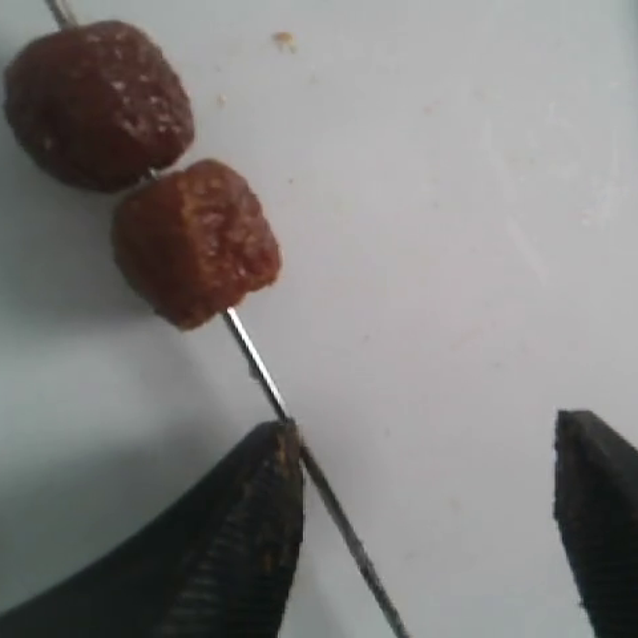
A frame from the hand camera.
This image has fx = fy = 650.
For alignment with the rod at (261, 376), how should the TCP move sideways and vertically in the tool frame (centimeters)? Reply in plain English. Needs 3.3 cm left and 0.9 cm up to point at the rod at (261, 376).
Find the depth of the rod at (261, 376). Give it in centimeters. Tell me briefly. About 13.3 cm.
